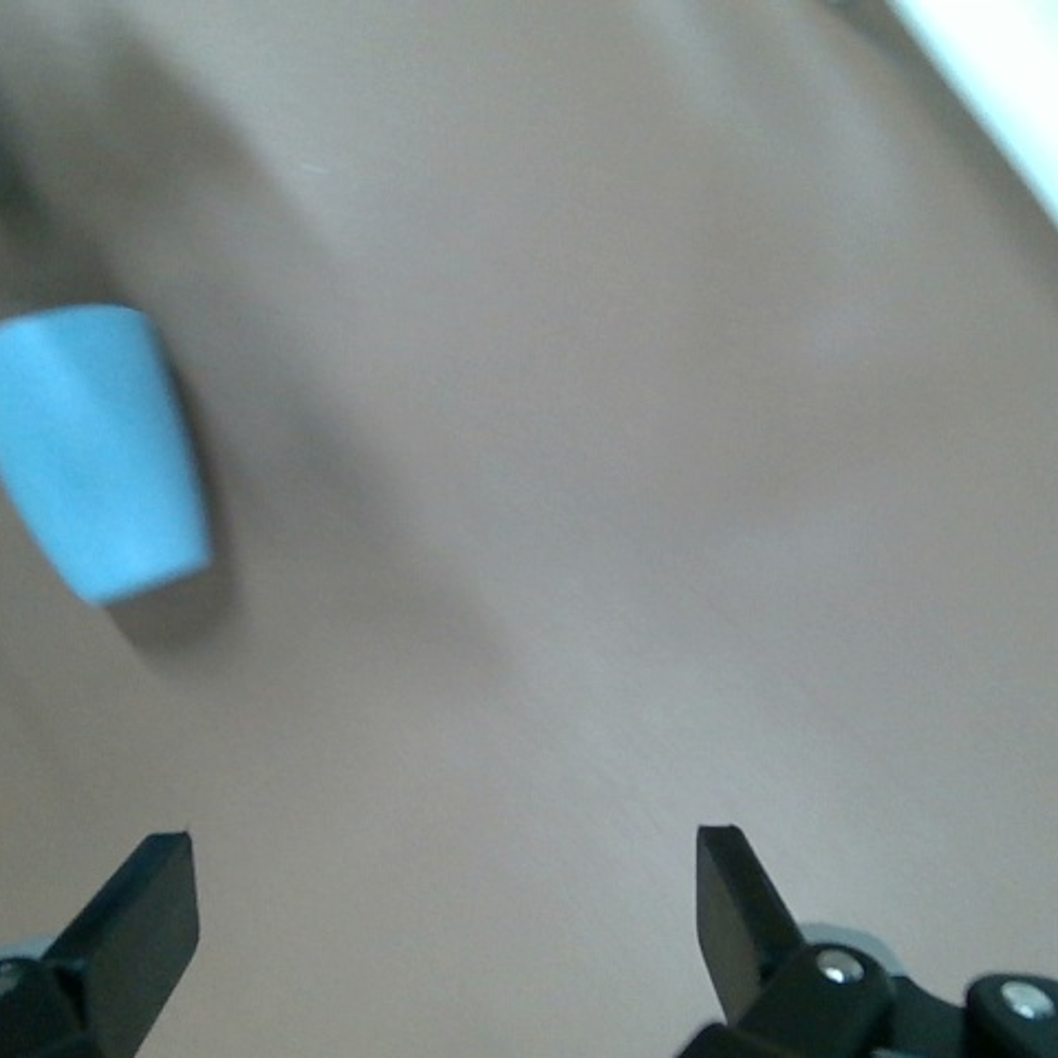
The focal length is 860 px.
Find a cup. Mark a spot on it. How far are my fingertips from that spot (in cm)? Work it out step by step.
Where the fingertips would meet: at (447, 843), depth ≈ 16.4 cm
Cup: at (65, 391), depth ≈ 27.9 cm
Forward = object depth − fingertip depth = 27.9 − 16.4 = 11.5 cm
Right of the fingertips ≈ -13.3 cm
Down from the fingertips ≈ -10.6 cm
Total distance = √(forward² + right² + down²) = √(11.5² + (-13.3)² + (-10.6)²) = 20.5 cm
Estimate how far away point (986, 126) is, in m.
0.408
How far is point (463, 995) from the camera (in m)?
0.377
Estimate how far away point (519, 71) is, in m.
0.400
